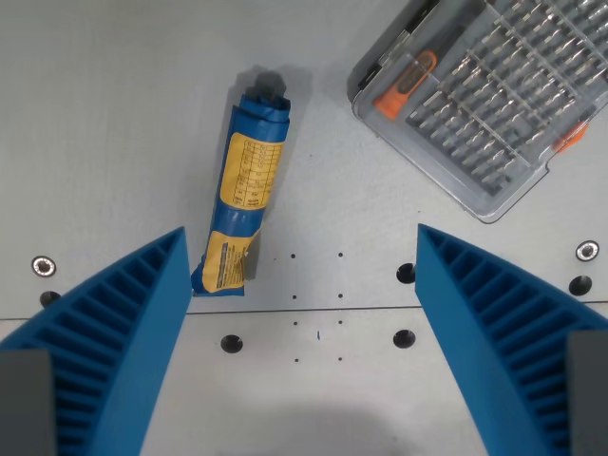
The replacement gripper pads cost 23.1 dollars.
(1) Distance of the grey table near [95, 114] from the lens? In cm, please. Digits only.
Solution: 38.4
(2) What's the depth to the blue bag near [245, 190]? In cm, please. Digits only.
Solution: 37.5
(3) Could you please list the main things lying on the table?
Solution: blue and yellow wrapper-like item, clear case of metal bits
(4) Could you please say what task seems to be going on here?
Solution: unclear, perhaps picking up an item
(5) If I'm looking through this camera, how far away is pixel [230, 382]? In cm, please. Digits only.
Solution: 48.4
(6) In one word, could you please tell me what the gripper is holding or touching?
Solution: nothing
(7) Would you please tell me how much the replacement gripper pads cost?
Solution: 23.1 dollars
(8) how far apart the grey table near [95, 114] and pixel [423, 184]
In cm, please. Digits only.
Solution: 22.9
